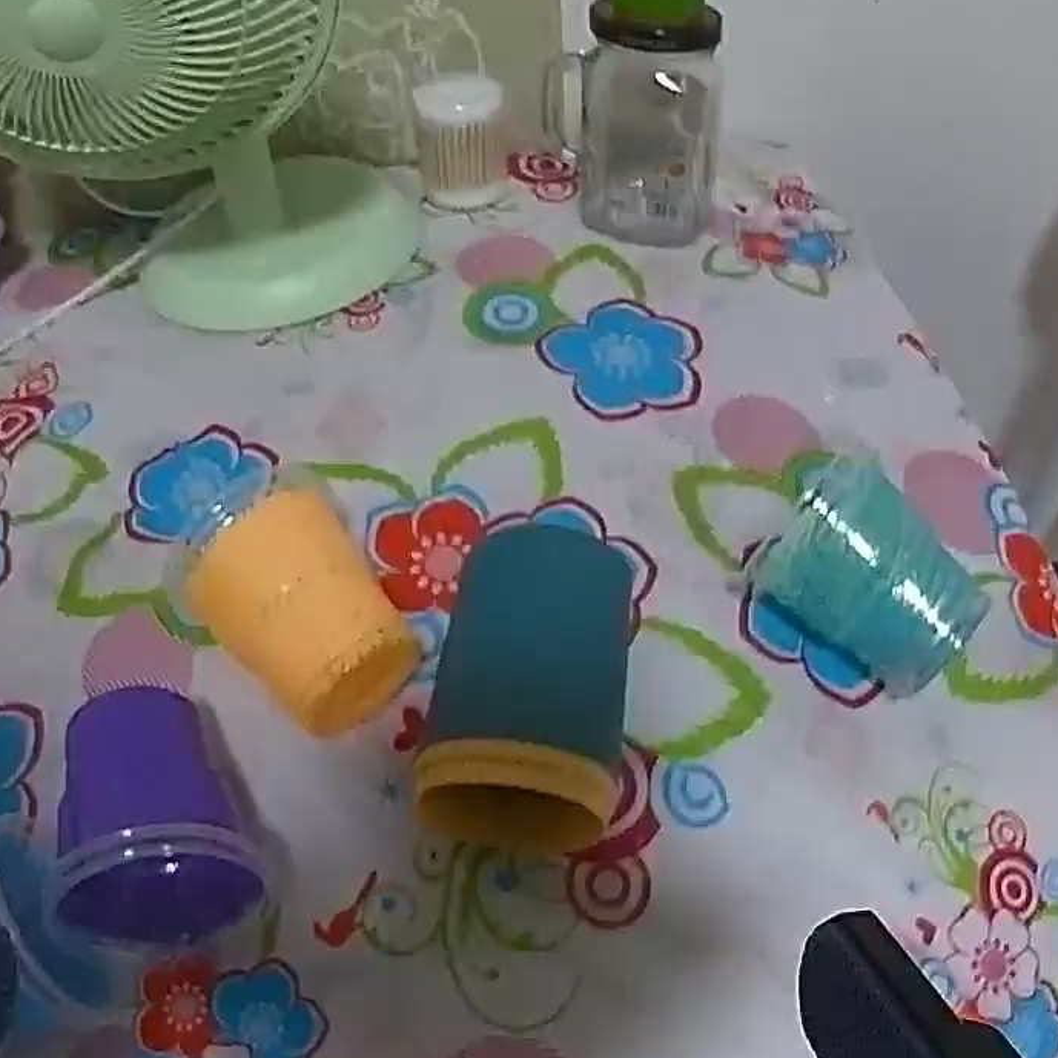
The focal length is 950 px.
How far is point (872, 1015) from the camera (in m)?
0.089
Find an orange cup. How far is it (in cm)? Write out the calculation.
Position in the image: (289, 593)
Opposite edges: (216, 512), (396, 691)
Size in the image = √((396 − 216)² + (691 − 512)²) = 254 px
Actual size ≈ 9.3 cm
Distance = focal length × actual size ÷ size in the image = 950 × 9.3 ÷ 254 = 34.8 cm
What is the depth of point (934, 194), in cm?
61.5
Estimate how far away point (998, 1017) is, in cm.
26.8
